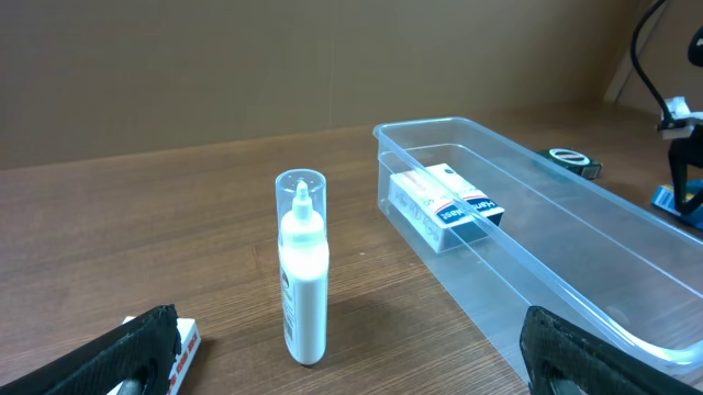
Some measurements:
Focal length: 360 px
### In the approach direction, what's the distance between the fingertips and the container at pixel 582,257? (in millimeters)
201 millimeters.

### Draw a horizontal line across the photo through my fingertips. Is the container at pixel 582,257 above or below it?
Above.

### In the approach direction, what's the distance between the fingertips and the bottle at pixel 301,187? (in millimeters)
113 millimeters.

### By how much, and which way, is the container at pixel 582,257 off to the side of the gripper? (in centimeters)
21 centimeters to the right.

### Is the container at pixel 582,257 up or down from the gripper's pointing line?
Down.

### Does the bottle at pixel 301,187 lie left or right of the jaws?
Left.

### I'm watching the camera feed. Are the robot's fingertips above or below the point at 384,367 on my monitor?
Above.

